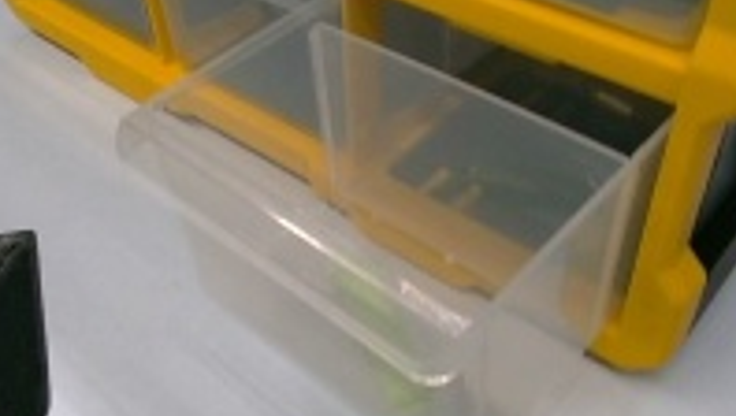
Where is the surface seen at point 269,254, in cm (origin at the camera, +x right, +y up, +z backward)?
(-2.3, -1.1, -19.1)

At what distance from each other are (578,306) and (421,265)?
0.083m

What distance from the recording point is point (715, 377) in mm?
273

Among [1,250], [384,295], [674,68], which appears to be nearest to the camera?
[1,250]

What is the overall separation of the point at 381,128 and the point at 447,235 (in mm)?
43

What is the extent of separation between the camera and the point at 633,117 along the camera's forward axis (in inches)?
8.85

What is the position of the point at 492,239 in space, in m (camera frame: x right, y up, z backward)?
(0.040, -0.010, -0.259)

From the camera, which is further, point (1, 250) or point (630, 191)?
point (630, 191)

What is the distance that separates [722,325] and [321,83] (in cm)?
16.6

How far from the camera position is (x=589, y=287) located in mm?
222

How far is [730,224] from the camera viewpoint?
25.3 cm

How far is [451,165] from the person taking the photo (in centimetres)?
25.3

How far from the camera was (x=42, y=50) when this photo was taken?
446 mm

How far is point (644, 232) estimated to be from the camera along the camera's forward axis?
0.755ft

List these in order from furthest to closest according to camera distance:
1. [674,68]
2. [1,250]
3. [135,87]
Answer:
[135,87] → [674,68] → [1,250]

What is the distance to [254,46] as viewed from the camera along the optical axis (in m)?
0.246

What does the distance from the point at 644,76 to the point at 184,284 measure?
0.616 ft

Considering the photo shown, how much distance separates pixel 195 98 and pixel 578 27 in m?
0.109

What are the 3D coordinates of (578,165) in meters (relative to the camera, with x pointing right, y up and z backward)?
(0.056, 0.011, -0.215)

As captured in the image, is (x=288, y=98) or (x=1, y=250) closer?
(x=1, y=250)

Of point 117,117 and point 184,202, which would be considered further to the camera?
point 117,117

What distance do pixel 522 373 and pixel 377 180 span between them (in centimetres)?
9.7

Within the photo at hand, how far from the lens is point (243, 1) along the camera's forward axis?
318 millimetres
